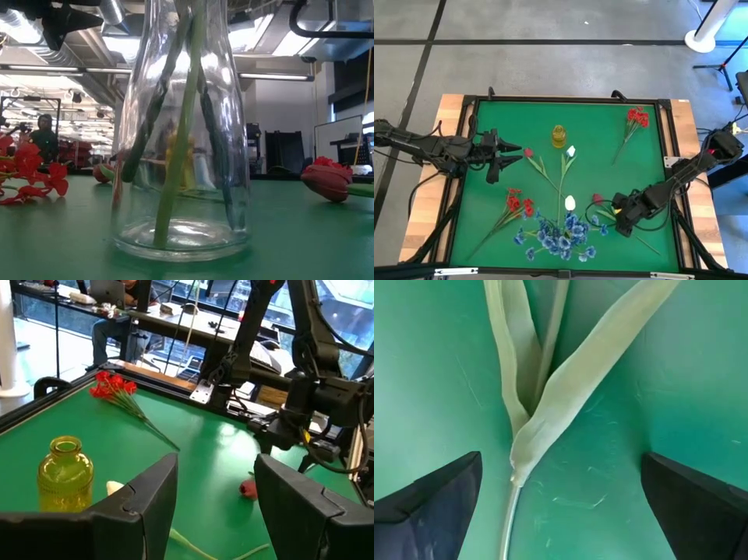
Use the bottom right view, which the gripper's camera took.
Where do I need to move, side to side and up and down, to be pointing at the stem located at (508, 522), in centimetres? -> left 2.6, down 3.7
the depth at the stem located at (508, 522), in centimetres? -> 12.5
